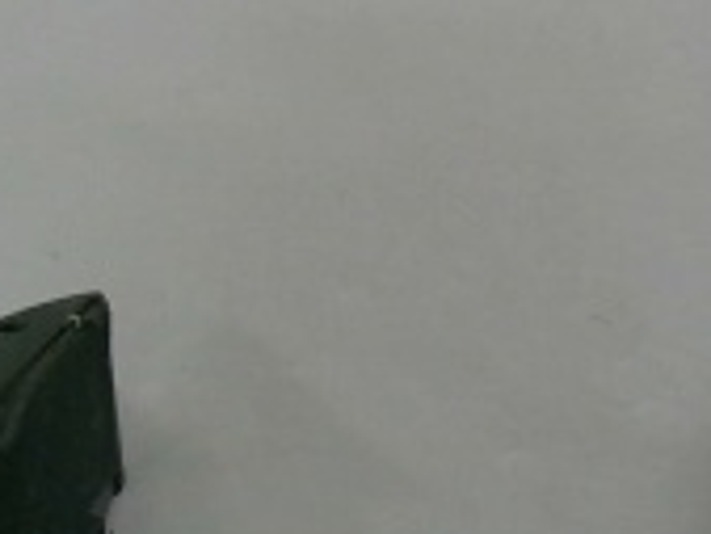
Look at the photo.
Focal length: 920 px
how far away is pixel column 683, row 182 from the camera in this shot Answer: about 12 centimeters
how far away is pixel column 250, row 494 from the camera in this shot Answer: about 11 centimeters
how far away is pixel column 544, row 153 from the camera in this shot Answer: about 13 centimeters
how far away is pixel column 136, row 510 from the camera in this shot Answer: about 11 centimeters
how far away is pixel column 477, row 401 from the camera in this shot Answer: about 11 centimeters
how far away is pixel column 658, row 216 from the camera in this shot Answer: about 12 centimeters
